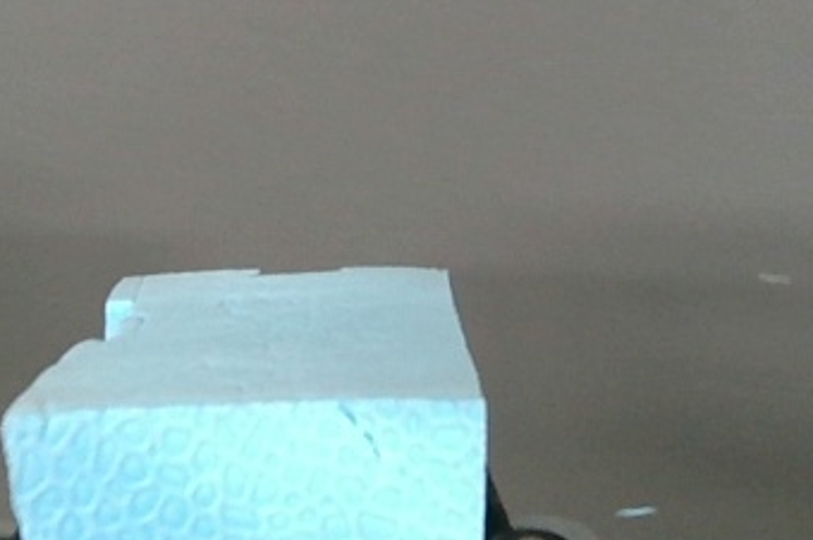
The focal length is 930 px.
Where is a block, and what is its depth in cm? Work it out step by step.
Position in the image: (247, 471)
Opposite edges: (14, 501), (485, 493)
Span in pixels = sqrt((485 - 14)**2 + (501 - 493)**2) = 471 px
Actual span ~ 6.0 cm
Distance from the camera = focal length * actual span / span in pixels = 930 * 6.0 / 471 = 11.8 cm
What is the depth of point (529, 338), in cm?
36.0
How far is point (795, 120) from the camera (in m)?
0.340
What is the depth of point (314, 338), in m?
0.140
